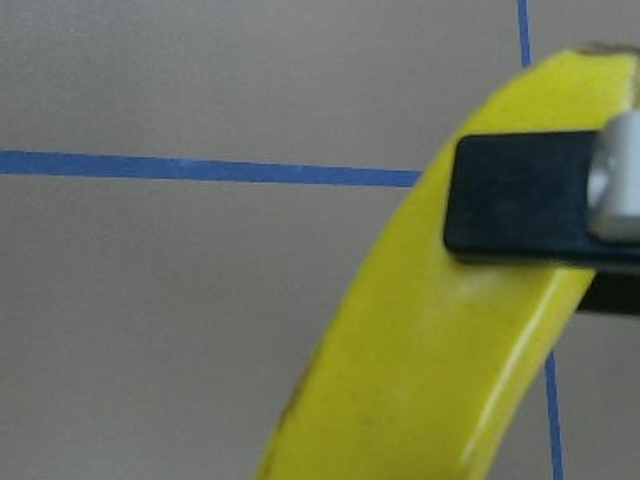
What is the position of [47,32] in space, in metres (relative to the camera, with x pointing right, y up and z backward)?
(-0.121, 0.092, -0.338)

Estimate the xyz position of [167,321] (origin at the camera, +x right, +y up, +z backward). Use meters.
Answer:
(-0.071, -0.038, -0.366)

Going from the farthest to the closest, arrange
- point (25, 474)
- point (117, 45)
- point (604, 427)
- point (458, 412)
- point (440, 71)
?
point (604, 427) → point (440, 71) → point (117, 45) → point (25, 474) → point (458, 412)

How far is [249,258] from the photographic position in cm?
39.5

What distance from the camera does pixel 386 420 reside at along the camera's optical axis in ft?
0.43

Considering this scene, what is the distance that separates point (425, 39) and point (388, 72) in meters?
0.04

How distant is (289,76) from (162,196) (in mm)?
102

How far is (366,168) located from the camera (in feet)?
1.46

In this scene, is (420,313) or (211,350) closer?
(420,313)

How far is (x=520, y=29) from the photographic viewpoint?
1.768 ft

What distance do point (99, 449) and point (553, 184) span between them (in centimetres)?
27.6

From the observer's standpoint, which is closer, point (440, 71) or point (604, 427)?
point (440, 71)

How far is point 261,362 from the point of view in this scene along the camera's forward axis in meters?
0.40

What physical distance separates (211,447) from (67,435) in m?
0.07

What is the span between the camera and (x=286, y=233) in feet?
1.34

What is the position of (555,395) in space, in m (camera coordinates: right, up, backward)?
(0.160, -0.105, -0.536)

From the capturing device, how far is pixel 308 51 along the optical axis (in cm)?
42.5

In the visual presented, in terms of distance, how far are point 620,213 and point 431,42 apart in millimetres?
394

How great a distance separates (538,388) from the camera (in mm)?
525

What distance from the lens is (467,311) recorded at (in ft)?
0.43

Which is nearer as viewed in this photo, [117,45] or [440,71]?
[117,45]

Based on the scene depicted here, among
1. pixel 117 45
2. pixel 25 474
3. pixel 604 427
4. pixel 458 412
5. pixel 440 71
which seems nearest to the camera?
pixel 458 412

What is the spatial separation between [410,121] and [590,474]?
0.28m
